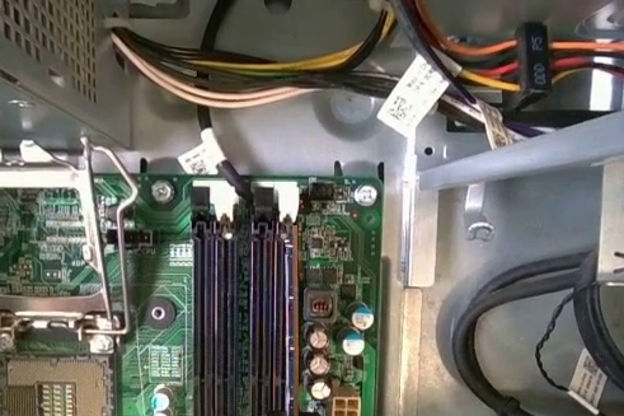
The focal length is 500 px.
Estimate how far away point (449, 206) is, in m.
0.194
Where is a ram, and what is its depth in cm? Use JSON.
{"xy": [291, 316], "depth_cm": 17.3}
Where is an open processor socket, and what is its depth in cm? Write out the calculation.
Pixel: (54, 406)
Edge pixels: (3, 411), (112, 411)
Apparent span = 112 − 3 = 109 px
Physical span ≈ 4.1 cm
Depth = focal length × physical span ÷ apparent span = 500 × 4.1 ÷ 109 = 18.8 cm
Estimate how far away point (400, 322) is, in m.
0.196
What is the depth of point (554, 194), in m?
0.194
